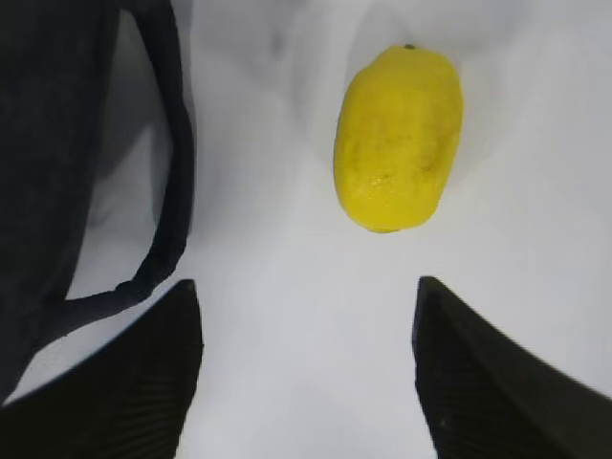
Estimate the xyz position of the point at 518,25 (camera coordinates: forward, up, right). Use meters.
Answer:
(0.217, 0.086, 0.096)

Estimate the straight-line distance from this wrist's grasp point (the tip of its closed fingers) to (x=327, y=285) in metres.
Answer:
0.152

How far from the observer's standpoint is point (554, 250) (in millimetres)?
231

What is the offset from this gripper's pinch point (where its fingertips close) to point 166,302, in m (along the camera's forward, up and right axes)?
(-0.019, 0.006, -0.029)

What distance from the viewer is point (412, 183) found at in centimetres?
20.6

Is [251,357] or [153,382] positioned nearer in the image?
[153,382]

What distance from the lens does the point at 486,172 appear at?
23.3 cm

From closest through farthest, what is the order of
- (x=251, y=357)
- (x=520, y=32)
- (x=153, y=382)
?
(x=153, y=382)
(x=520, y=32)
(x=251, y=357)

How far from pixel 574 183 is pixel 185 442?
0.293 meters

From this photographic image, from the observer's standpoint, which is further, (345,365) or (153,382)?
(345,365)

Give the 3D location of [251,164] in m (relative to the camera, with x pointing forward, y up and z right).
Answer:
(0.271, 0.027, -0.032)

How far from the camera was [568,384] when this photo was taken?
0.243ft

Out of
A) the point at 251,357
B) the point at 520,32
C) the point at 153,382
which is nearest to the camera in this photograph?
the point at 153,382

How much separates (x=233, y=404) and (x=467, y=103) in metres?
0.233

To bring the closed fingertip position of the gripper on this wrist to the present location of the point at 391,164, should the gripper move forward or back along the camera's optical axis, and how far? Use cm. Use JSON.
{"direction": "forward", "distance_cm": 8.4}

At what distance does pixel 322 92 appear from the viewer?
0.250 m

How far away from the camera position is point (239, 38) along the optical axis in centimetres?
25.8

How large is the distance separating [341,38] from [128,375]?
207 millimetres

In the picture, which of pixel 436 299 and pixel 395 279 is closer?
pixel 436 299

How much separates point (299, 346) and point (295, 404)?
0.040 metres

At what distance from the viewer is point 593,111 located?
0.214 metres

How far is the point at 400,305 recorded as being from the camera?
261 millimetres

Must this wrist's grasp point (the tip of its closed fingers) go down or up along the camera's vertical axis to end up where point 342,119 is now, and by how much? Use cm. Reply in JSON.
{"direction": "up", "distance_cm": 7.0}

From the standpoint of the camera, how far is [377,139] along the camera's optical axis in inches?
8.10

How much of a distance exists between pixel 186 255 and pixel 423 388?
214 mm

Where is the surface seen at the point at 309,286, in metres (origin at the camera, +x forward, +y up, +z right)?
(0.275, -0.044, 0.001)
